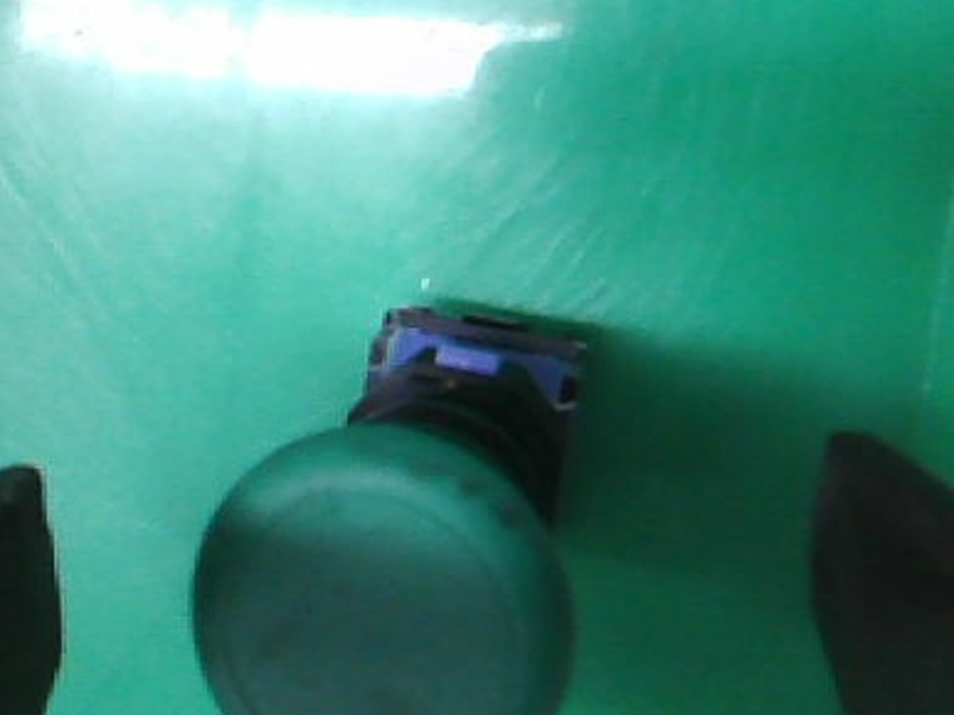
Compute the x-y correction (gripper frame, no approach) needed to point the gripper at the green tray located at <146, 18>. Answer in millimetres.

49 mm left and 30 mm up

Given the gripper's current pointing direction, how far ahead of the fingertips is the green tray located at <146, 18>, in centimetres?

10.2 cm

